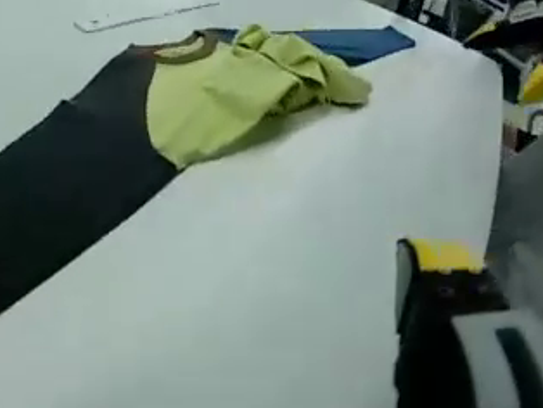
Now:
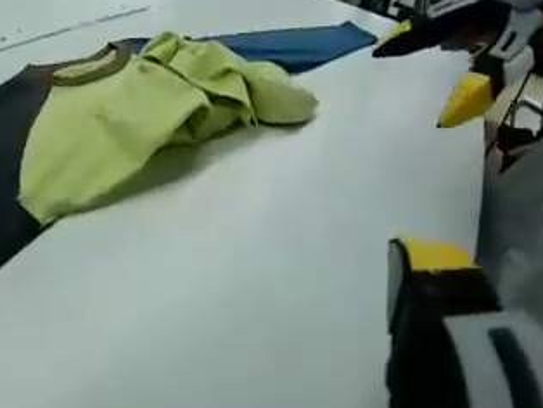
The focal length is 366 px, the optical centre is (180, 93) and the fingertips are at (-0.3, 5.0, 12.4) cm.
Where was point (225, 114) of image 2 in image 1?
[306, 92]
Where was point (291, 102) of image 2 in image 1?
[354, 87]
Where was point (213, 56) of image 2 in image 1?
[294, 46]
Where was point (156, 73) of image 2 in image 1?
[250, 57]
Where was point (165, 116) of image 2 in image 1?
[268, 89]
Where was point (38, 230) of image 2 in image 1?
[173, 175]
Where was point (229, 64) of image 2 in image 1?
[308, 53]
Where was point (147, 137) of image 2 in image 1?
[256, 104]
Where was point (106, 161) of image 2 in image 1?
[221, 122]
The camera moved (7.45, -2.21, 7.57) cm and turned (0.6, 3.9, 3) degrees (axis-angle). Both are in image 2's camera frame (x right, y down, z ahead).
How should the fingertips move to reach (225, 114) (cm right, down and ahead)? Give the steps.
Match in image 1: (306, 92)
Lens distortion: too large to triangulate
Depth ≈ 33.2 cm
Right of the camera = (x − centre x) × depth ÷ focal length = (225 − 180) × 33.2 ÷ 366 = 4.1 cm
Down from the camera = (y − centre y) × depth ÷ focal length = (114 − 93) × 33.2 ÷ 366 = 1.9 cm
Offset = (right, down, depth) − fingertips = (4.1, 1.9, 33.2) − (-0.3, 5.0, 12.4) = (4.4, -3.1, 20.8) cm
If I closed now, would that point be between the fingertips? no
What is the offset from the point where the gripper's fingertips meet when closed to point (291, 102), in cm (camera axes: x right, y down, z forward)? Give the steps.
Match in image 1: (354, 87)
Lens distortion: too large to triangulate
Depth ≈ 35.0 cm
Right of the camera ≈ 11.0 cm
Down from the camera ≈ 1.0 cm
Offset = (right, down, depth) − fingertips = (11.0, 1.0, 35.0) − (-0.3, 5.0, 12.4) = (11.3, -4.0, 22.6) cm
If I closed now, would that point be between the fingertips? no
